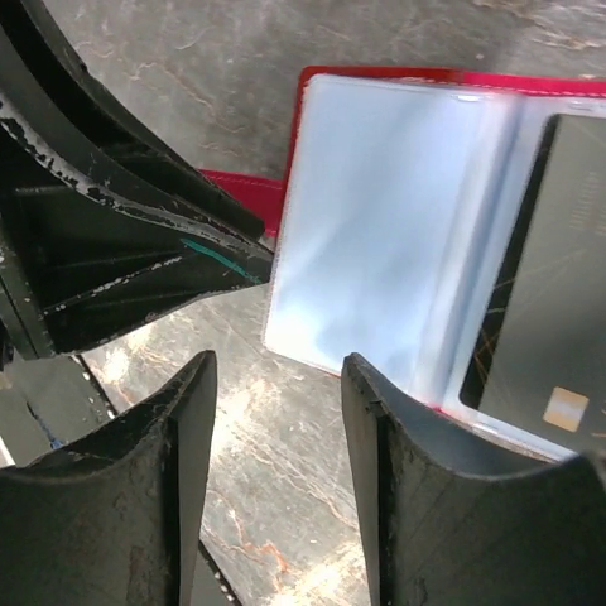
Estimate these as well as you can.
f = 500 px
Is the fingertip distance to the dark card seen at 582,360 shorter than 100 mm?
yes

